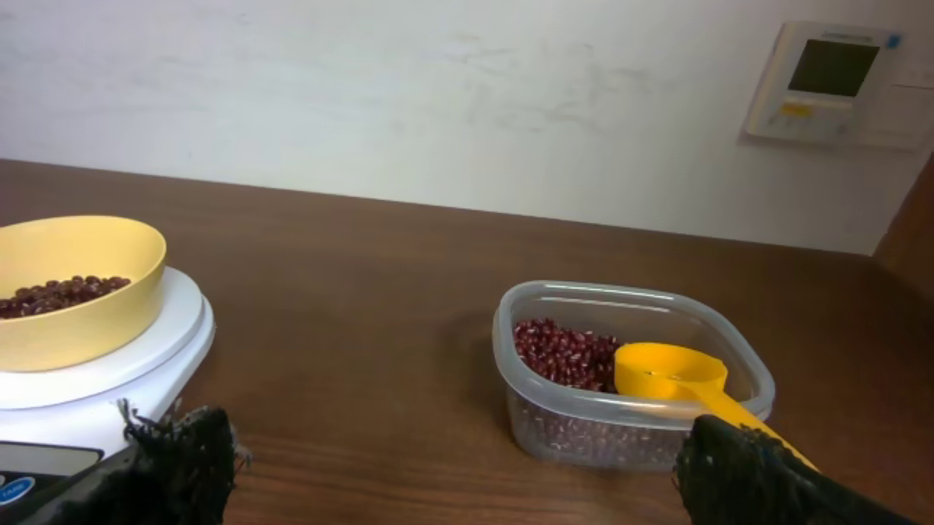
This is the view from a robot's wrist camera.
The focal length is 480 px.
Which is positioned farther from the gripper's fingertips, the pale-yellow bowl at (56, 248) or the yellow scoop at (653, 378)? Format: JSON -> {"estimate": "pale-yellow bowl"}
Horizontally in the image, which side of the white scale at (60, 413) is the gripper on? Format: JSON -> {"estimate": "right"}
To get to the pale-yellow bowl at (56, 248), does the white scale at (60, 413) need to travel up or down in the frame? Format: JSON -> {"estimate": "up"}
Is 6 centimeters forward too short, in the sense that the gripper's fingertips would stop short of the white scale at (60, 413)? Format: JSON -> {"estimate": true}
